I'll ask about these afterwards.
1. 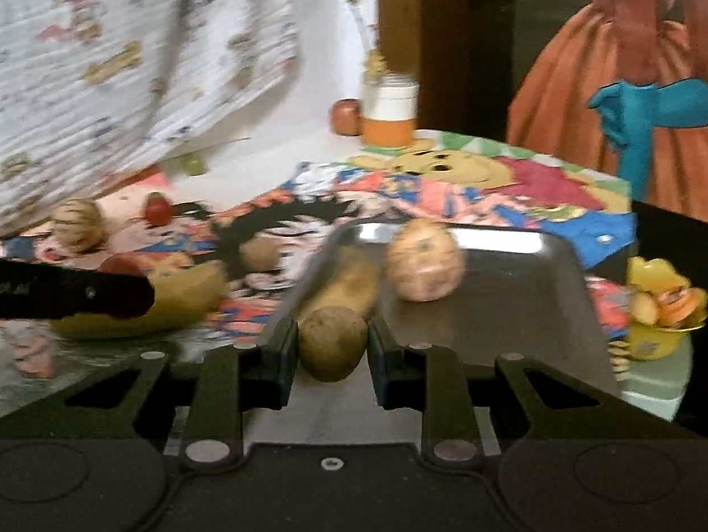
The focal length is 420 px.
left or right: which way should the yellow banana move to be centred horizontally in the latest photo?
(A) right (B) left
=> A
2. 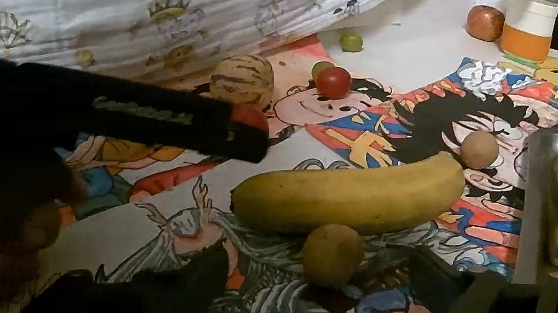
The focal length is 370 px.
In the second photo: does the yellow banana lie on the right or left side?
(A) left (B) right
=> B
